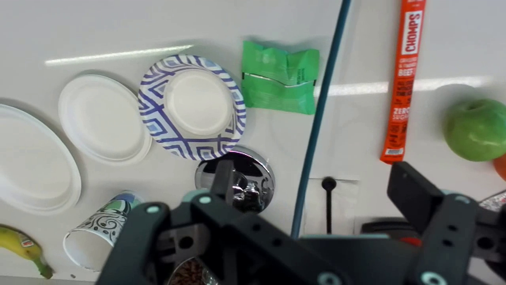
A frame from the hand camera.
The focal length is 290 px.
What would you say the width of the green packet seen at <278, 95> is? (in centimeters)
~9.6cm.

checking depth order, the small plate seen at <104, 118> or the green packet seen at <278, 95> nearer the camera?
The green packet.

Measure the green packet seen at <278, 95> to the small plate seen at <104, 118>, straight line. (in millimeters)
~278mm.

